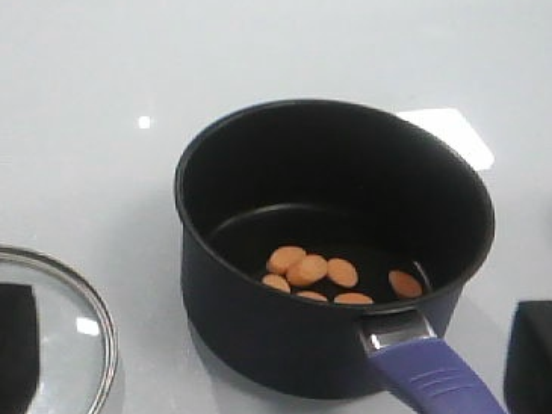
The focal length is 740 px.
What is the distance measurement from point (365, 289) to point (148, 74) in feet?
0.895

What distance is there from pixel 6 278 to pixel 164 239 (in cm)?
9.3

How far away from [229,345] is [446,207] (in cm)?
14.5

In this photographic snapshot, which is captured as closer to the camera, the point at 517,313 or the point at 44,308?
the point at 517,313

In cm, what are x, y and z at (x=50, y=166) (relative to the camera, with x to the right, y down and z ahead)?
(-15.3, -2.7, 50.6)

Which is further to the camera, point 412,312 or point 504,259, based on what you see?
point 504,259

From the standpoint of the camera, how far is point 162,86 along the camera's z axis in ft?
1.943

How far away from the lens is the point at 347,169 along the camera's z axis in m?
0.464

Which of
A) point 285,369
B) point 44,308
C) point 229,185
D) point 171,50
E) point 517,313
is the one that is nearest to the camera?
point 517,313

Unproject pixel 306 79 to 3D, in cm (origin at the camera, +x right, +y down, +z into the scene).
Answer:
(2.6, -10.8, 62.2)

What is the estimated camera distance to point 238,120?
0.423m

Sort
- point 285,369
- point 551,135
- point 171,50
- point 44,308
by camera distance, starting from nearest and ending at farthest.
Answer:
point 285,369, point 44,308, point 551,135, point 171,50

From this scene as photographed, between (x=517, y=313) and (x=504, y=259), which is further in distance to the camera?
(x=504, y=259)

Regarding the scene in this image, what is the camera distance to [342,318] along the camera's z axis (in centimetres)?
33.5

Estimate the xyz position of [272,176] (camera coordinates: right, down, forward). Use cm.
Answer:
(-0.2, -2.0, 47.0)

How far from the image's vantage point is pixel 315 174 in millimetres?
474

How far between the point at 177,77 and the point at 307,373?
12.29 inches

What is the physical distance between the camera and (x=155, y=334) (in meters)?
0.414

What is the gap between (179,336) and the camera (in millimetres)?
415

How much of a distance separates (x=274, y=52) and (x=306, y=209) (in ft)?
0.698

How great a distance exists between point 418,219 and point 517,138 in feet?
0.603

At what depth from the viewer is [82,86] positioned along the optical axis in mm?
580

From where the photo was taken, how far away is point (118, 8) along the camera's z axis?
0.679 m
